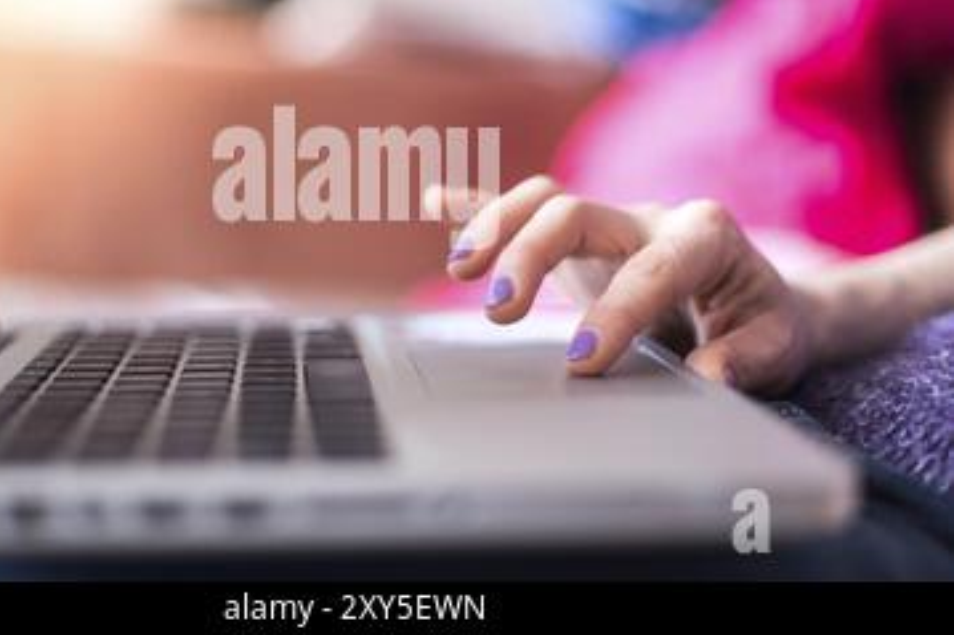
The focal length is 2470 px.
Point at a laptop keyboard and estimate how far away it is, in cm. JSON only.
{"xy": [182, 399], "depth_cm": 65.2}
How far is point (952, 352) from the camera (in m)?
0.752
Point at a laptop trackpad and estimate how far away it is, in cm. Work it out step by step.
Pixel: (530, 370)
Endpoints: (415, 367), (684, 381)
Size in pixels = sqrt((684 - 415)^2 + (381 - 367)^2) = 269 px
Real size ≈ 7.5 cm
Distance from the camera = focal length * real size / size in pixels = 2470 * 7.5 / 269 = 68.9 cm
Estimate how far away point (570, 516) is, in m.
0.535
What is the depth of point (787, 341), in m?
0.753
